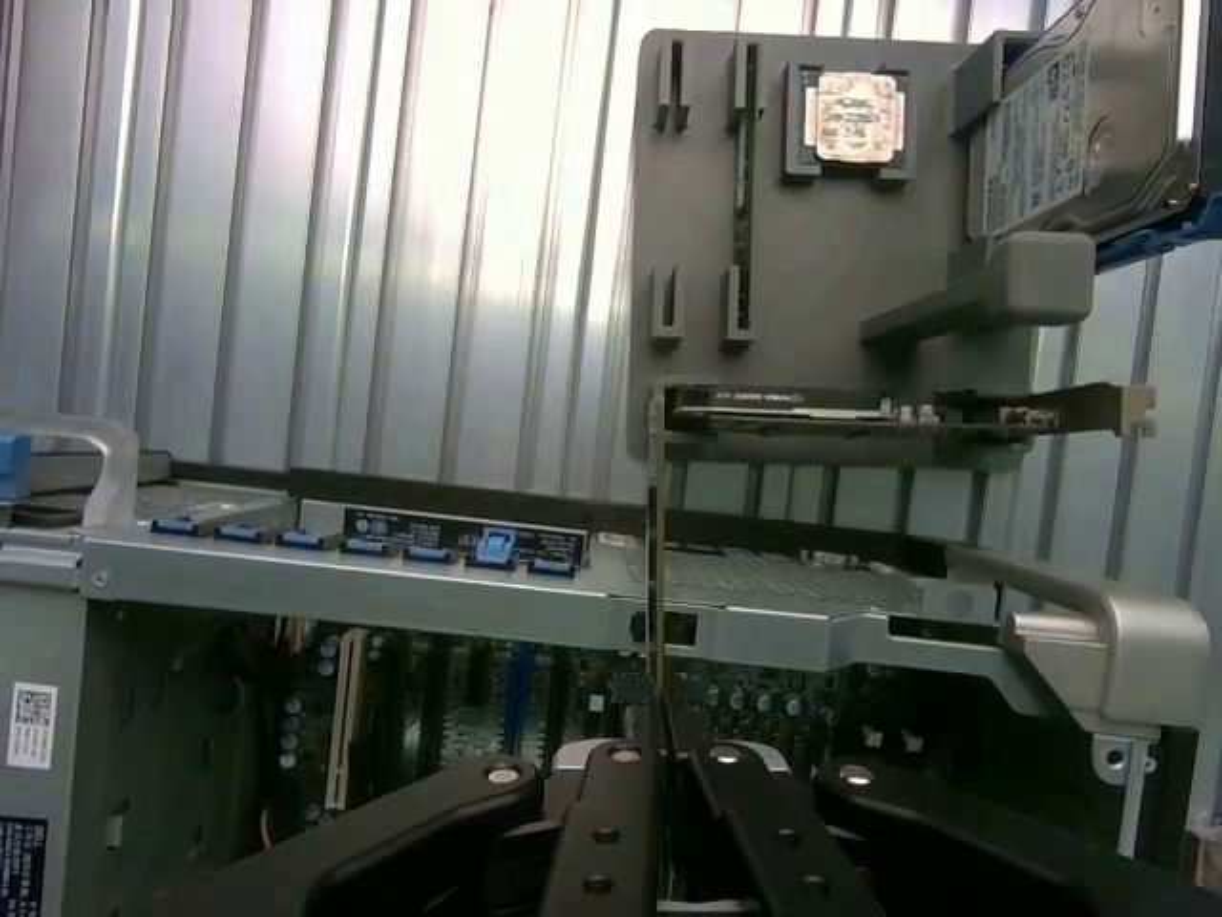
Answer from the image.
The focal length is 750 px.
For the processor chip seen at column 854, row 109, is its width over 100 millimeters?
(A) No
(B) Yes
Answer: A
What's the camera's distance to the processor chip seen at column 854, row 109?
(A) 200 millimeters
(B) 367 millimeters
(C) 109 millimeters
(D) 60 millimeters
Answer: B
